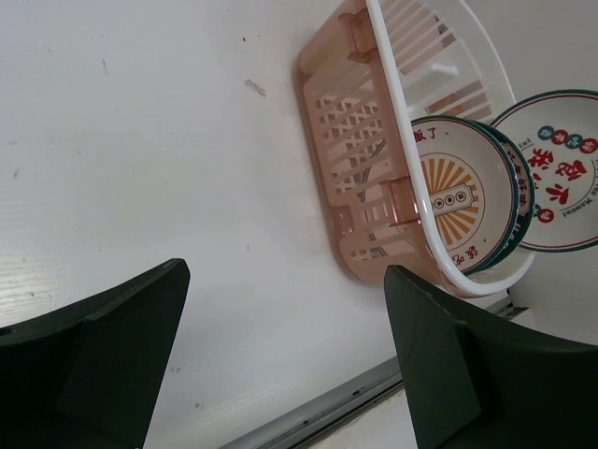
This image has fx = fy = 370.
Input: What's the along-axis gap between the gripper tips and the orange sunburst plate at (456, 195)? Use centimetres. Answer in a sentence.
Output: Along where the gripper points, the separation between its tips and the orange sunburst plate at (456, 195) is 22.5 cm.
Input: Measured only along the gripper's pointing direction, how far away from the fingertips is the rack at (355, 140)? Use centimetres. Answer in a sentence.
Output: The forward offset of the rack at (355, 140) from the gripper's fingertips along the gripper's pointing direction is 25.6 cm.
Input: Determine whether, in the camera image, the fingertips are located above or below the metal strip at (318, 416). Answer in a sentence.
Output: In the camera image, the fingertips are above the metal strip at (318, 416).
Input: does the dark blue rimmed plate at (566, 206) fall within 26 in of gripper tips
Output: Yes
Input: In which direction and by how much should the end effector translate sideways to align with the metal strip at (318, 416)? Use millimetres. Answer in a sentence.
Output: Lining my fingers up with the metal strip at (318, 416) takes a sideways move of 28 mm to the right.
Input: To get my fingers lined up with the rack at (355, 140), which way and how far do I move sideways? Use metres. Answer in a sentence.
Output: The left-right offset of the rack at (355, 140) with respect to the end effector is 0.067 m to the right.
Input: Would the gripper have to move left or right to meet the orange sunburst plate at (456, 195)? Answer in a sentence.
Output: In this image, the orange sunburst plate at (456, 195) sits on the gripper's right.
